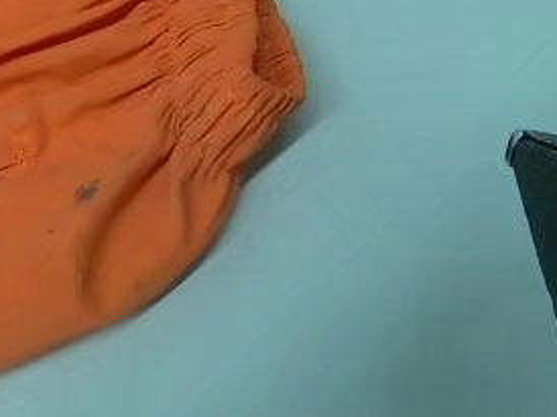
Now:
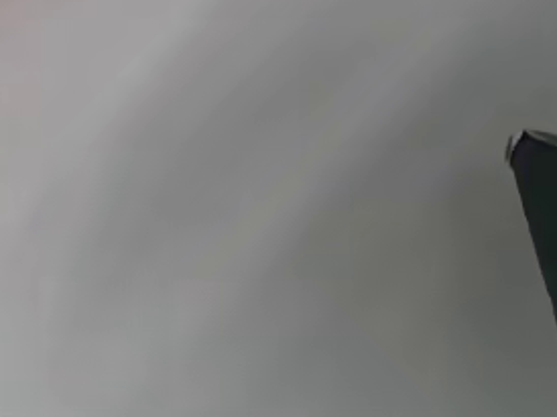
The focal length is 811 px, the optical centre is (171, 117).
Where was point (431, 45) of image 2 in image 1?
out of view
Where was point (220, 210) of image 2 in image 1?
out of view
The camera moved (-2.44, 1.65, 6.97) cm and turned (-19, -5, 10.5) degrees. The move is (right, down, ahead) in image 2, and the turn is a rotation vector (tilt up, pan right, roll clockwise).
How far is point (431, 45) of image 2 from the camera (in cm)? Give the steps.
In image 1: out of view, so can't triangulate
Depth ≈ 12.5 cm
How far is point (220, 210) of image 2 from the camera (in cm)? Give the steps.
In image 1: out of view, so can't triangulate
Depth ≈ 13.5 cm
